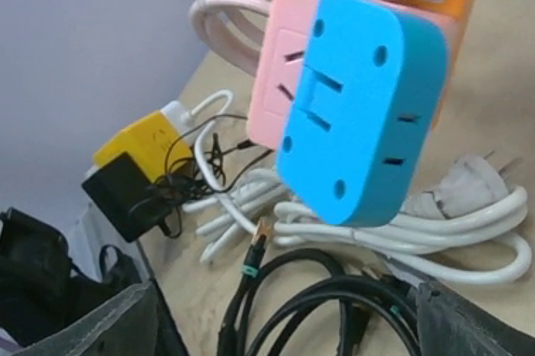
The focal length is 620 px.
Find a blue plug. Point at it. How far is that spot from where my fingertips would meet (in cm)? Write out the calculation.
Where the fingertips would meet: at (287, 285), depth ≈ 14.8 cm
Blue plug: at (373, 75), depth ≈ 16.7 cm
Forward = object depth - fingertip depth = 16.7 - 14.8 = 1.9 cm
Right of the fingertips ≈ 2.3 cm
Down from the fingertips ≈ -5.3 cm
Straight-line distance = √(forward² + right² + down²) = √(1.9² + 2.3² + (-5.3)²) = 6.1 cm
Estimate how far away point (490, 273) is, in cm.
29.3
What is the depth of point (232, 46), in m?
0.292
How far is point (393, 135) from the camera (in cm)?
16.6
